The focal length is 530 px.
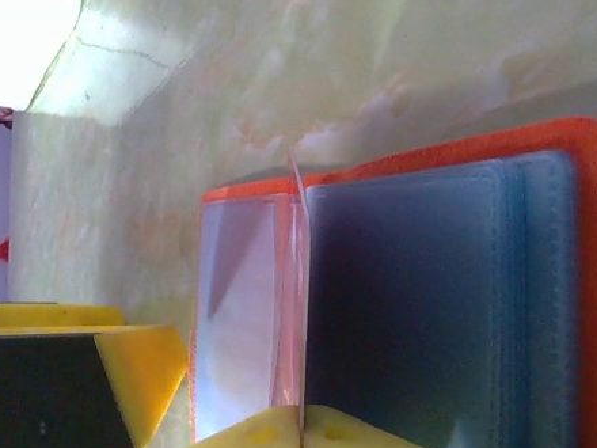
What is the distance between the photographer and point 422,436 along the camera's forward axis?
0.309 feet

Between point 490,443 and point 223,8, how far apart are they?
167 millimetres

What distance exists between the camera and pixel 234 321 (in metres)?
0.166

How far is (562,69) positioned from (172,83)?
17.2 cm

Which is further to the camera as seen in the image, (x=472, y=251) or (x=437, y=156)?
(x=437, y=156)

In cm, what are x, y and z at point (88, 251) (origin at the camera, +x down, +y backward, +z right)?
(1.7, -31.6, -12.7)

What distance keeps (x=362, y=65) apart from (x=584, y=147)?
0.061 metres

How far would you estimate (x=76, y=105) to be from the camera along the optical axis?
0.359 meters

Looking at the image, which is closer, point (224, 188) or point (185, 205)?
point (224, 188)

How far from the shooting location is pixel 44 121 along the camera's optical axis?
0.448 meters

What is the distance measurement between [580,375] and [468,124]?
5.0 cm

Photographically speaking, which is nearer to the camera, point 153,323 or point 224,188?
point 224,188

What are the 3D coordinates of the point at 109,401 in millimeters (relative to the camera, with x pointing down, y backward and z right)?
(54, -160, -58)

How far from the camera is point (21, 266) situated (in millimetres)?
506

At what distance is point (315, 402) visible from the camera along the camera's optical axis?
118 millimetres

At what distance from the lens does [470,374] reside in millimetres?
87

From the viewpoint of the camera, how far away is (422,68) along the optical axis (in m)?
0.115

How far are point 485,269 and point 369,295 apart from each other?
0.088 ft

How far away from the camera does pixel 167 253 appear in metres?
0.221

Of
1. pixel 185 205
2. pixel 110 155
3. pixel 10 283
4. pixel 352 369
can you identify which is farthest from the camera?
pixel 10 283

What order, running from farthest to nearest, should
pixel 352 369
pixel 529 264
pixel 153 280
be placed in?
1. pixel 153 280
2. pixel 352 369
3. pixel 529 264

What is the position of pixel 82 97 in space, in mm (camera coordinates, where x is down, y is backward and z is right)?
(-85, -350, -145)

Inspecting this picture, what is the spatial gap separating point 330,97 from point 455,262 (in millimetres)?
66
